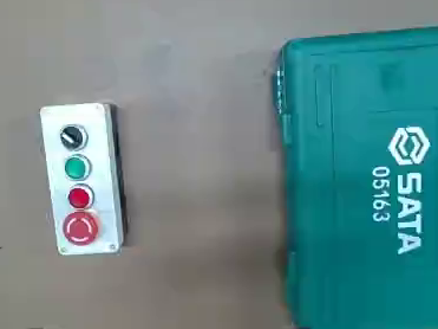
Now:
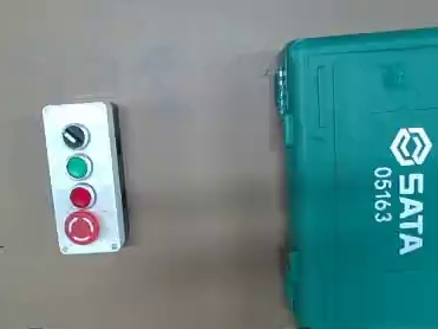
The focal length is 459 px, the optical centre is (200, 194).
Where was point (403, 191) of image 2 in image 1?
[401, 190]
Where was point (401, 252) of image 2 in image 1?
[400, 252]
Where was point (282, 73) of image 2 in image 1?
[280, 73]
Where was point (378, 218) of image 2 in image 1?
[376, 217]
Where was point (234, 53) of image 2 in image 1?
[232, 53]
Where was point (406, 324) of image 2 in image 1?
[405, 324]
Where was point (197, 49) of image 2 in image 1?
[195, 49]
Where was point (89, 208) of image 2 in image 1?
[87, 209]
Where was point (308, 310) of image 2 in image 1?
[307, 310]
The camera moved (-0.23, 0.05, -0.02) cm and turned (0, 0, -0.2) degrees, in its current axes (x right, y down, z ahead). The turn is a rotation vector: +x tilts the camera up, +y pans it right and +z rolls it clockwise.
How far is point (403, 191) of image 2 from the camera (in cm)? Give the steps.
Match in image 1: (401, 190)
Lens distortion: small
Corrected for the turn = (401, 190) rotated by (0, 0, 0.2) degrees = (401, 191)
Shift in x = 401 - 403 = -2 px, too small to triangulate
Depth by eye ~ 50.1 cm
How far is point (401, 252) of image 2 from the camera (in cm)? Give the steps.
Match in image 1: (400, 252)
Lens distortion: small
Corrected for the turn = (400, 252) rotated by (0, 0, 0.2) degrees = (400, 253)
Shift in x = 400 - 401 = -1 px, too small to triangulate
Depth by eye ~ 51.4 cm
